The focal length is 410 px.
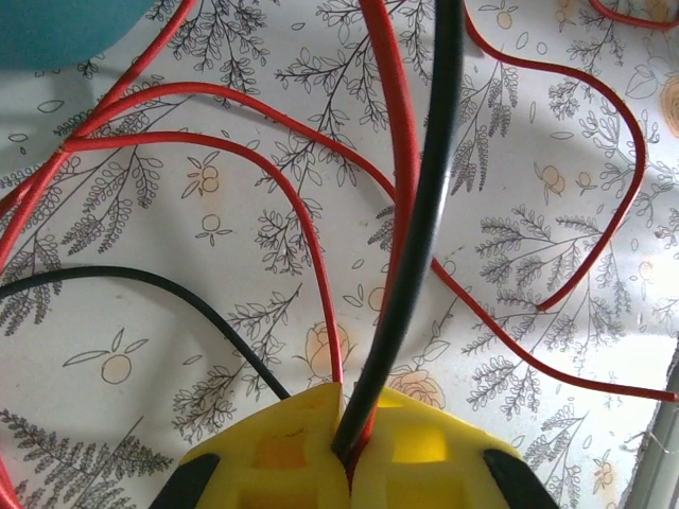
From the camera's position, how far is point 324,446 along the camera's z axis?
0.066m

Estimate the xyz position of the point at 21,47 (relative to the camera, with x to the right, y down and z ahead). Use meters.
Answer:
(-0.081, -0.052, 0.103)

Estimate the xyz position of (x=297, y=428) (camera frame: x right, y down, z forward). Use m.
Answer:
(-0.008, 0.030, 0.072)

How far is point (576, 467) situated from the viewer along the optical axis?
0.562ft

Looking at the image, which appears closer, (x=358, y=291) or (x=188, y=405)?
(x=188, y=405)

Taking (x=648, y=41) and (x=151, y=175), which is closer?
(x=151, y=175)

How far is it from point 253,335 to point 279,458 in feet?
0.234

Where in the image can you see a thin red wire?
(406,159)

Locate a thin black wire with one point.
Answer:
(422, 212)

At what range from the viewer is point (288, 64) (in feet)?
0.489

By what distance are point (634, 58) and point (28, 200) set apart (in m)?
0.271

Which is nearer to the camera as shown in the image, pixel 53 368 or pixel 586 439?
pixel 53 368

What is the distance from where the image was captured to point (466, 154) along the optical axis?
0.170 metres

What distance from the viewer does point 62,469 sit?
0.114 metres

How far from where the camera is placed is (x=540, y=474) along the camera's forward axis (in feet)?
0.542

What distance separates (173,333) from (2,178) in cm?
6.5

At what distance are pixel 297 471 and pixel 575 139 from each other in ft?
0.636

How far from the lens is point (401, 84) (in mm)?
58

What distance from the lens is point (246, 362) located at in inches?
5.25
